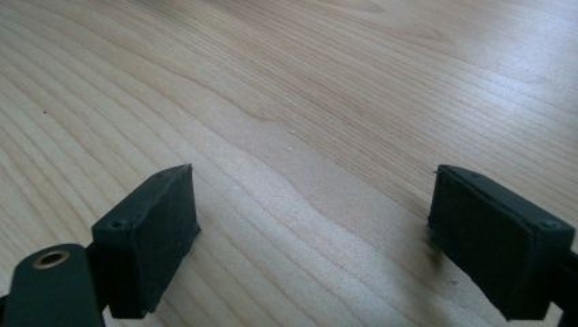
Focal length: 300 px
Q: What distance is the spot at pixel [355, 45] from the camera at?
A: About 0.144 meters.
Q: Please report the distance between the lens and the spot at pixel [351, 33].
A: About 0.149 meters.
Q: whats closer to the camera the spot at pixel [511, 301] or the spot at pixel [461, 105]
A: The spot at pixel [511, 301].
